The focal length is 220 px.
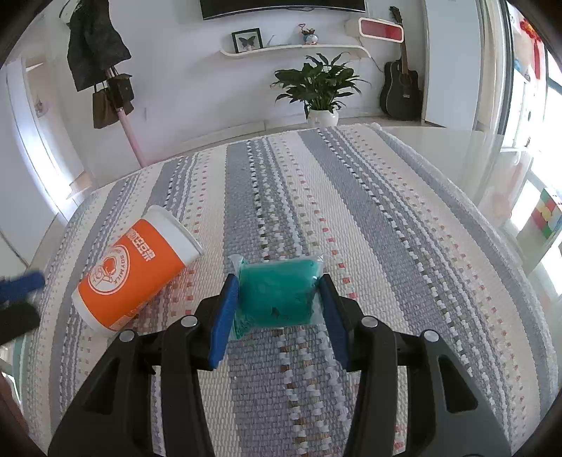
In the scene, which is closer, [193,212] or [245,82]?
[193,212]

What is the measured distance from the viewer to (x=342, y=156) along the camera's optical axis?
276 mm

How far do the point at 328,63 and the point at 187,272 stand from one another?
4.619ft

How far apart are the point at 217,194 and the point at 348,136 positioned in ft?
0.743

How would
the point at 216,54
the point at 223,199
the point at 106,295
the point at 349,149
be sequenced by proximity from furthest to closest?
1. the point at 216,54
2. the point at 349,149
3. the point at 223,199
4. the point at 106,295

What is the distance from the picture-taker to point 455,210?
0.602 ft

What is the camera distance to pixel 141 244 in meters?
0.142

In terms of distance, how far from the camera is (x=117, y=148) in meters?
1.240

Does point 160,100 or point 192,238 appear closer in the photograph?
point 192,238

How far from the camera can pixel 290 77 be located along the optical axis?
103.2cm

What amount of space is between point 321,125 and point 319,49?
1.938 ft

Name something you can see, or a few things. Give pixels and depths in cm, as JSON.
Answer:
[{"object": "teal packet", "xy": [279, 290], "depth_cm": 11.6}]

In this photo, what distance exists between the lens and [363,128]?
1.102 ft

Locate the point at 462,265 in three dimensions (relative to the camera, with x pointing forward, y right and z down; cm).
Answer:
(13.9, 16.0, 3.3)

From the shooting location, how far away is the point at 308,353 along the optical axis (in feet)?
0.393

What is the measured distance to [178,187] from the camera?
0.913 feet

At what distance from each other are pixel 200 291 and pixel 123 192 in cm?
28.2

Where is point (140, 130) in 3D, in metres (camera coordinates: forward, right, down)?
(1.216, -1.021, -0.714)
